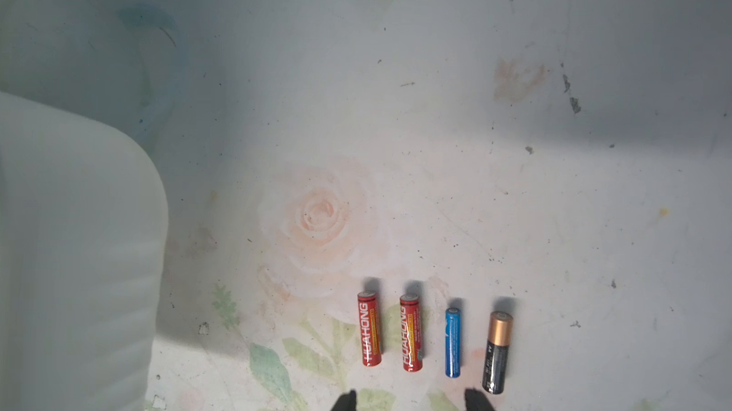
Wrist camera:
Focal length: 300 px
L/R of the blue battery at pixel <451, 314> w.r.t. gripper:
right
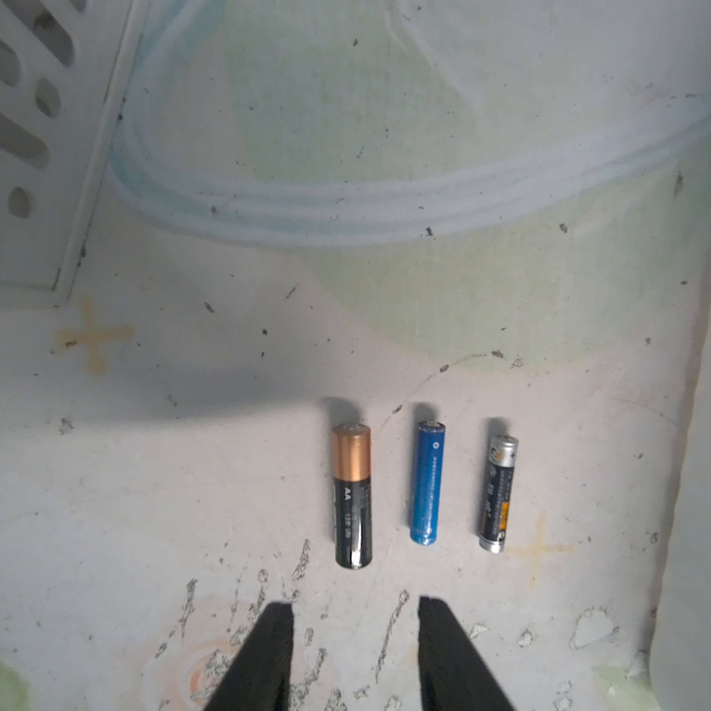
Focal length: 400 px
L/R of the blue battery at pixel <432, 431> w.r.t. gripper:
right
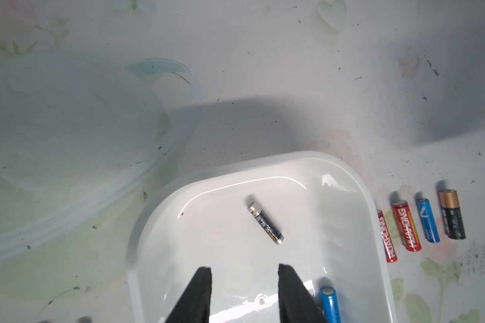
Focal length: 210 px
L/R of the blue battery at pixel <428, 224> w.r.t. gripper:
right
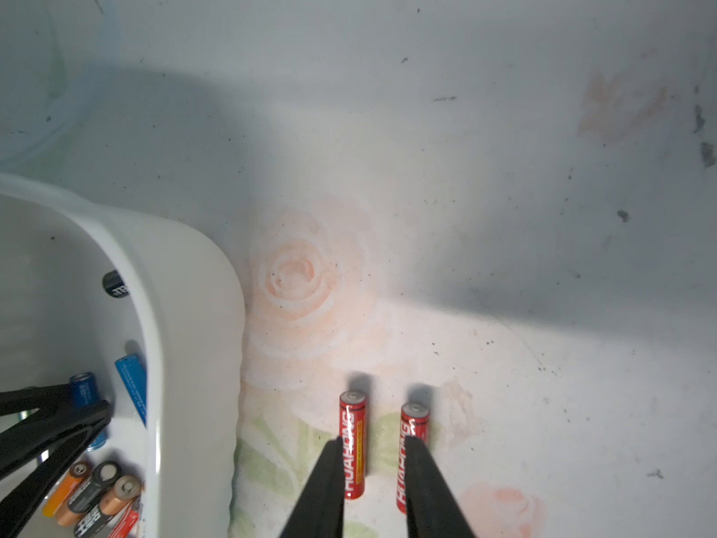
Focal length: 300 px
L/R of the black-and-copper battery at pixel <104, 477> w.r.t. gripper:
left
